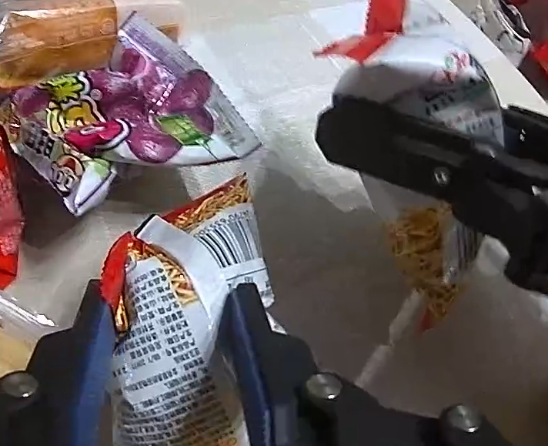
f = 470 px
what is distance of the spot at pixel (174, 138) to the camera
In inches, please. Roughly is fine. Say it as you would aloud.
eight inches
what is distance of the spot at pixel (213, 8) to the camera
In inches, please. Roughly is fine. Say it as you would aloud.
thirteen inches
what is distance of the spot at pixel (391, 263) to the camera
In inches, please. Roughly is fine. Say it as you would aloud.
ten inches
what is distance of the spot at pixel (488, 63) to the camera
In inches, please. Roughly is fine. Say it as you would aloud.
fourteen inches
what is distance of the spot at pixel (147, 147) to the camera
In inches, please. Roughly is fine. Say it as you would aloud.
eight inches
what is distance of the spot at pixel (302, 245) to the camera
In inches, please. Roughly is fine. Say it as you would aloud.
ten inches
